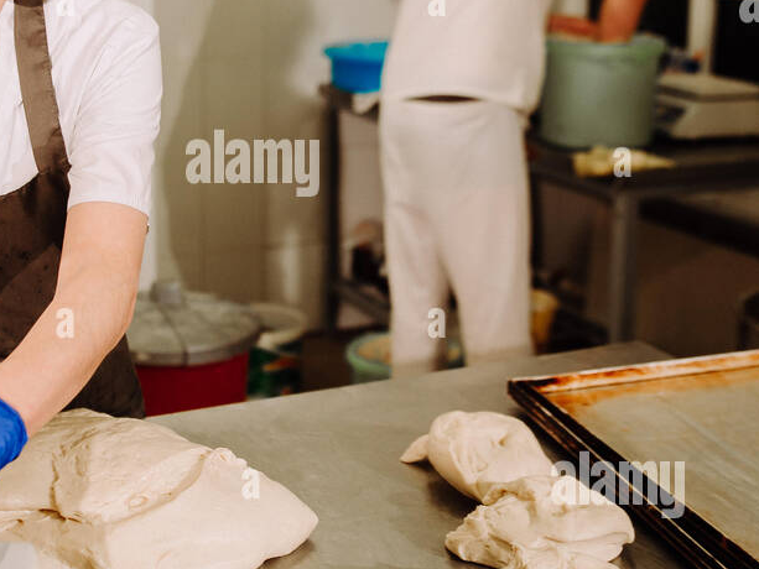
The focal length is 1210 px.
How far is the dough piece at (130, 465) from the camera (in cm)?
139.6
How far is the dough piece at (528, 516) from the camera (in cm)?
134.9
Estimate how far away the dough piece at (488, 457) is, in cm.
151.0
